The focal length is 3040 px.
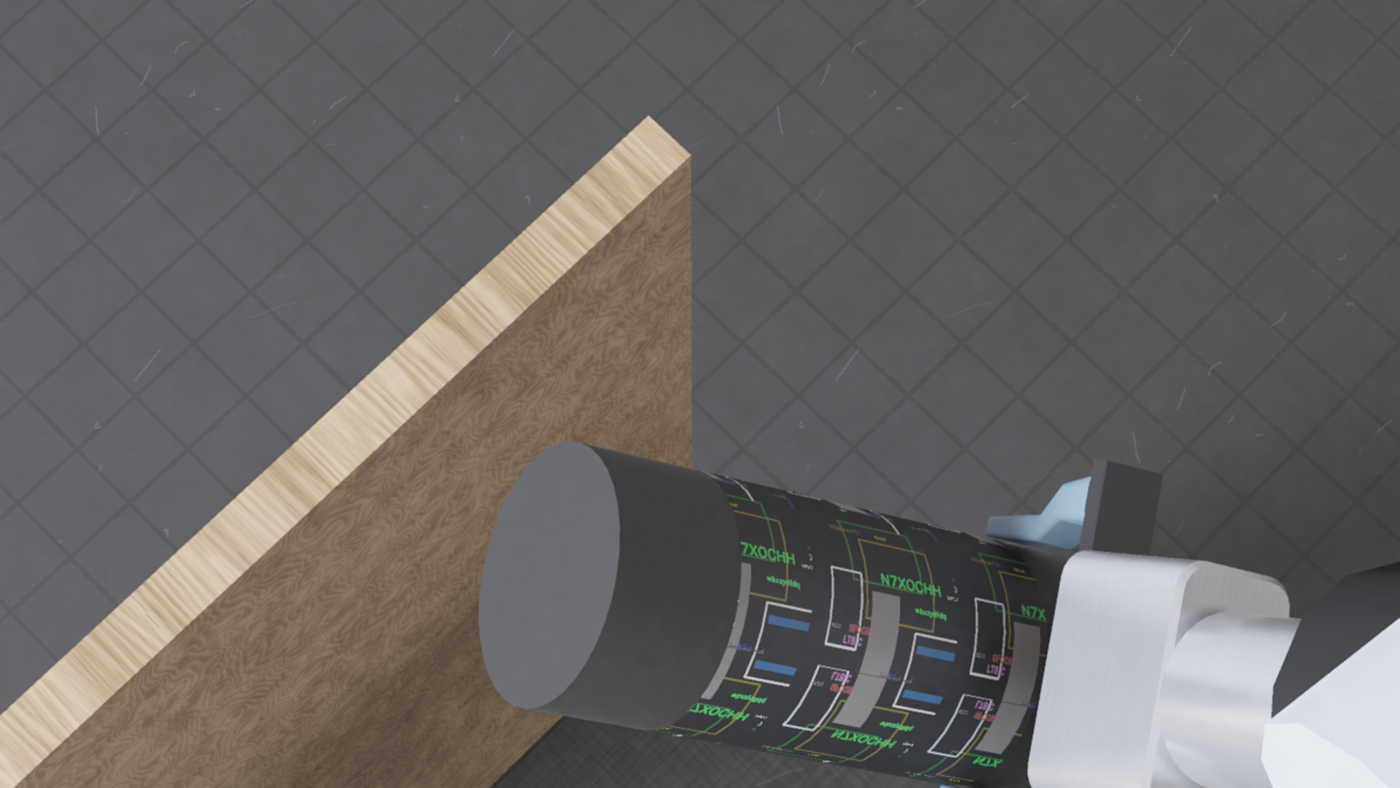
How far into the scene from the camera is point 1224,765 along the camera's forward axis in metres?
0.80

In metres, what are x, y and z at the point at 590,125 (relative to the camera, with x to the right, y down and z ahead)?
(-0.082, -0.201, 2.267)

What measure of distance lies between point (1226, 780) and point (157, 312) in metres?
1.52

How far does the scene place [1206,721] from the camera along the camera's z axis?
0.80m

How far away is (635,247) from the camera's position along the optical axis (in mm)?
1039

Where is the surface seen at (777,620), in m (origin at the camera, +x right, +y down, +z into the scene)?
(0.022, 0.063, 0.846)

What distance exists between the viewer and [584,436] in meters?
1.18

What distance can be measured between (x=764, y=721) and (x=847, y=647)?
0.104 ft

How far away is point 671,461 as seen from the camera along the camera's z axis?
133.1cm

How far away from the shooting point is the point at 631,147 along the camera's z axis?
1010 millimetres

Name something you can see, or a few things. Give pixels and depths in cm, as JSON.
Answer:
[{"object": "bottle", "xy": [765, 619], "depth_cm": 84.4}]

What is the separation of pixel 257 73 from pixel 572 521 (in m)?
1.49

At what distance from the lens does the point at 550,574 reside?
849 mm

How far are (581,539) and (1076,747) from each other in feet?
0.49

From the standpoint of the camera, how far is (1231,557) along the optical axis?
216.9 centimetres

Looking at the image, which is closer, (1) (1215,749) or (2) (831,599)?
(1) (1215,749)

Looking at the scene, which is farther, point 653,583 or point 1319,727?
point 653,583
